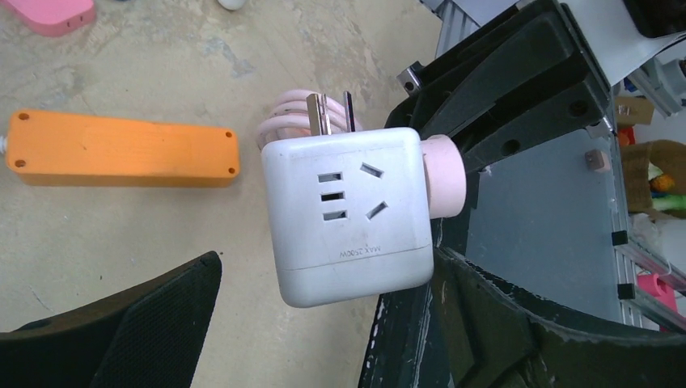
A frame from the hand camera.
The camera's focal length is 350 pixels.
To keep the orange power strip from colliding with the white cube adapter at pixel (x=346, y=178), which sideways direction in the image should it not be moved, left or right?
Right
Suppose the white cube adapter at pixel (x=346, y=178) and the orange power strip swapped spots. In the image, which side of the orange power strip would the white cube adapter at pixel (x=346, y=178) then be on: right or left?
Left
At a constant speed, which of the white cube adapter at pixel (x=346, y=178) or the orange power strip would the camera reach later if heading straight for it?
The orange power strip
